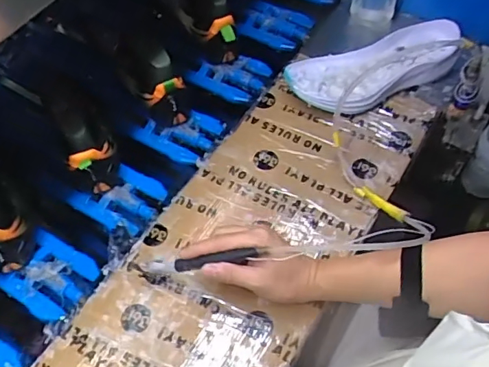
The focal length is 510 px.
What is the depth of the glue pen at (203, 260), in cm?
57.0
